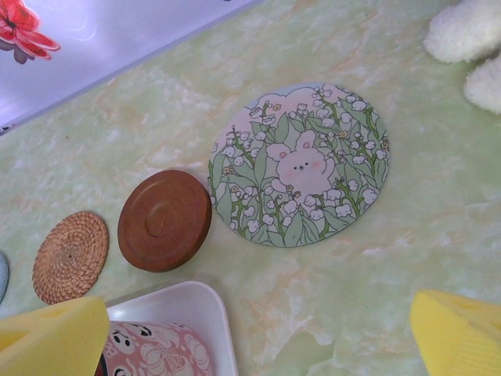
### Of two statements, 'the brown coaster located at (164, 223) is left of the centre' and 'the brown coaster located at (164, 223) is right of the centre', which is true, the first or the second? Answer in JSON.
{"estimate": "the first"}

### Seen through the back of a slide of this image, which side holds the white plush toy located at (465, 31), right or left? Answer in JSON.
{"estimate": "left"}

